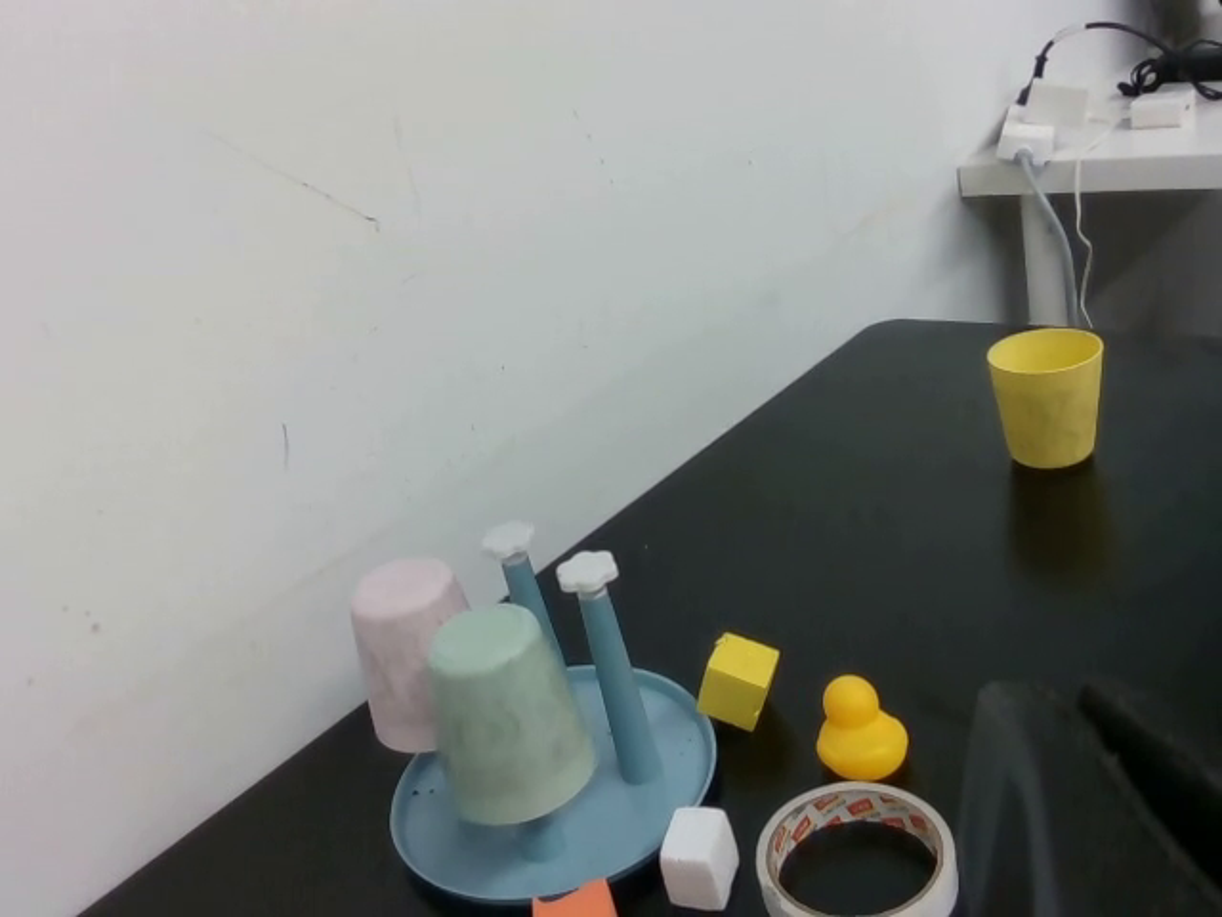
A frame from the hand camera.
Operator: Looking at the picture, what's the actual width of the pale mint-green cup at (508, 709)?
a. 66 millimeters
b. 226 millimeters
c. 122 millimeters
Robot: a
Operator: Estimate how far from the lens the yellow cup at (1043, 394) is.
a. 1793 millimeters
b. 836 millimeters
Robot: b
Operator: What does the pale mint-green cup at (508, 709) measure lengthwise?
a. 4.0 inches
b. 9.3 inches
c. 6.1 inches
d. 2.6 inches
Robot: a
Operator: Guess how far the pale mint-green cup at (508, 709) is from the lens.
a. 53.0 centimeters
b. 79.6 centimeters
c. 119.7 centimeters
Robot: a
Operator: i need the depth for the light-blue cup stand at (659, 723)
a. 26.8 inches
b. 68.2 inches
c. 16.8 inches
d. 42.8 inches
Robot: a
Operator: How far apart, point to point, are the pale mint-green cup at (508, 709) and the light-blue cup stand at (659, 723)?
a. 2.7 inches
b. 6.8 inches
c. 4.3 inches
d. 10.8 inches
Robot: b
